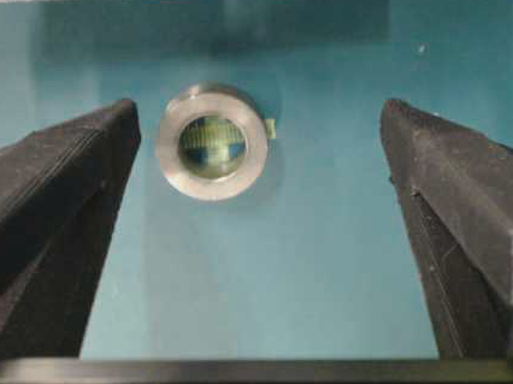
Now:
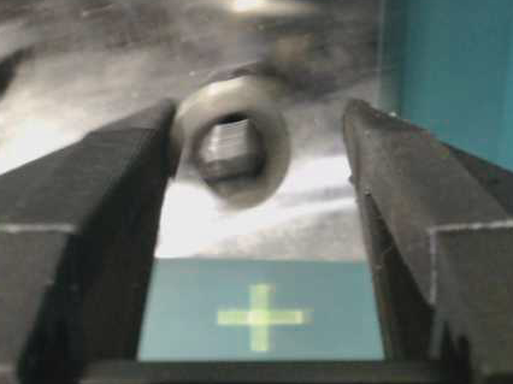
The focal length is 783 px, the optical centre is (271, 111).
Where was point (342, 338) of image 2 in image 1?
[331, 158]
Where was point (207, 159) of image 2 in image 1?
moved
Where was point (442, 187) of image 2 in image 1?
on the gripper
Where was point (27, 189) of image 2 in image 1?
on the gripper
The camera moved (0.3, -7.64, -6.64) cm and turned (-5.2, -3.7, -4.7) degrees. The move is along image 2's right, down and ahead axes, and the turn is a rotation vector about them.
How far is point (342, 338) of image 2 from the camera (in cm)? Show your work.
Same point in image 1: (331, 158)
Lens distortion: small
With the camera's turn undone = (331, 158) rotated by (5.2, 3.7, 4.7) degrees = (381, 94)
Parallax in y = 94 - 338 = -244 px
Pixels from centre = 94 - 111 = -17 px
Depth = (focal length × move down - pixels from centre × move ahead) / parallax = (783 × (-7.64) - (-17) × (-6.64)) / (-244) = (-5982.12 - 112.88) / (-244) = -6095 / (-244) = 25.0 cm
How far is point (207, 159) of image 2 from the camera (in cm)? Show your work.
Same point in image 1: it moved, so can't triangulate
Estimated depth ≈ 16.8 cm
